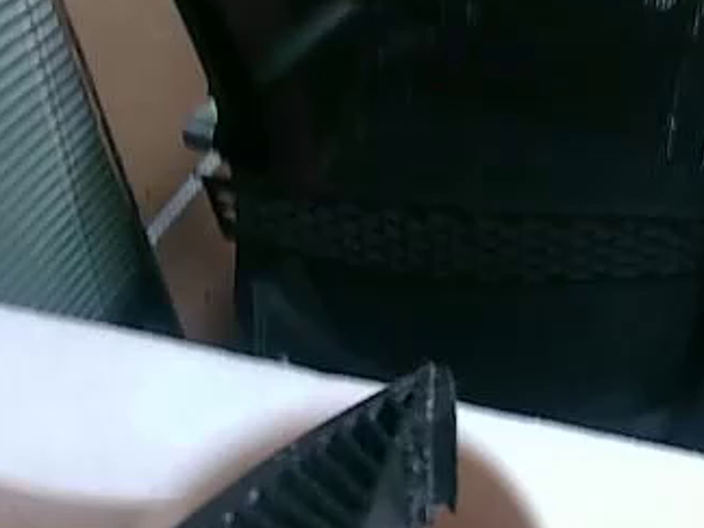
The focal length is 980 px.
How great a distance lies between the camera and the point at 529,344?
0.753m

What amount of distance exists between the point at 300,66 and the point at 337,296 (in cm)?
21.5

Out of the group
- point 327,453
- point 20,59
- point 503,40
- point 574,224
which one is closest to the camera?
point 327,453

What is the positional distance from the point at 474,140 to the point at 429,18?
0.114 m

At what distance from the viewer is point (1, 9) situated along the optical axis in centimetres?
107.3

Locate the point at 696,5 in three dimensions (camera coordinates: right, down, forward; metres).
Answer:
(0.173, -0.131, 0.475)

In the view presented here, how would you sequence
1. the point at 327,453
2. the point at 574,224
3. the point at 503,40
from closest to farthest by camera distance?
the point at 327,453
the point at 503,40
the point at 574,224

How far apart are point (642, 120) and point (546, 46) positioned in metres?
0.088

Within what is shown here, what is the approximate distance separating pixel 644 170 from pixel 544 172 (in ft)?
0.219

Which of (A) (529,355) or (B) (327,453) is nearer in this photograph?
(B) (327,453)

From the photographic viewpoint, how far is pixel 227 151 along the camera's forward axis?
0.770 meters

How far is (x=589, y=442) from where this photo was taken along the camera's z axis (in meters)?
0.422

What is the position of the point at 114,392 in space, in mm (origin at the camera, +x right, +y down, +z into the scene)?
(-104, 57, 459)

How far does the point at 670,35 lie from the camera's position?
0.501 meters

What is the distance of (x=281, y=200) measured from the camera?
2.492 feet

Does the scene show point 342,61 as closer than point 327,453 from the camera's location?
No

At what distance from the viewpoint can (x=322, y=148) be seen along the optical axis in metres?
0.700

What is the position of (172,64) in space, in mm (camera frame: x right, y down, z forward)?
(-216, -245, 1240)

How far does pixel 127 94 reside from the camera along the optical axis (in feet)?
3.860

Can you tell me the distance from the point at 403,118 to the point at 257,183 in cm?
16.0

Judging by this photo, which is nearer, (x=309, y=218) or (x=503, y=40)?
(x=503, y=40)

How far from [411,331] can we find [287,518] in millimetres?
684

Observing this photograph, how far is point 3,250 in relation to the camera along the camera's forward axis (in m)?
1.158
